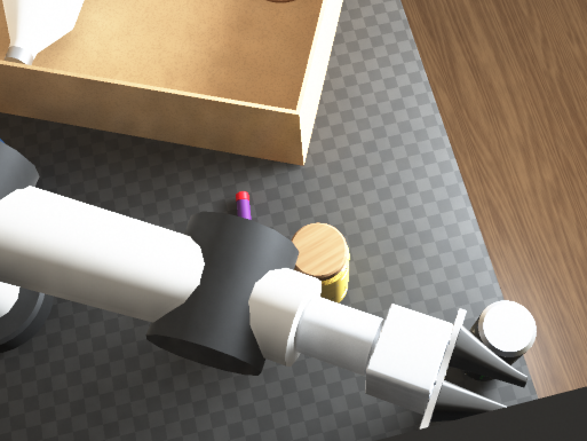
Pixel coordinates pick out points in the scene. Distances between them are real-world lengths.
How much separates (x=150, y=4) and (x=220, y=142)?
0.240m

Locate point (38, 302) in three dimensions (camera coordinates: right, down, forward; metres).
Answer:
(-0.274, 0.089, 0.811)

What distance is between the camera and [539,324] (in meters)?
1.655

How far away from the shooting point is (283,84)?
0.934m

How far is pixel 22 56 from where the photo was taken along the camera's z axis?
902 millimetres

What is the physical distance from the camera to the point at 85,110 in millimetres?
886

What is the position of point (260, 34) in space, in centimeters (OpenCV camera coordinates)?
(-4.2, -23.7, 96.4)

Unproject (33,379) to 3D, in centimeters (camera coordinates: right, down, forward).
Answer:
(-28.0, 17.2, 81.4)

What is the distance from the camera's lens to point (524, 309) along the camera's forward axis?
679mm

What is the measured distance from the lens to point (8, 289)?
0.791 meters

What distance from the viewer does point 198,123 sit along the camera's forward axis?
851 millimetres

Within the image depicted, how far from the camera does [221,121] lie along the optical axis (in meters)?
0.836

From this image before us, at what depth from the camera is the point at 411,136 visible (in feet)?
2.956
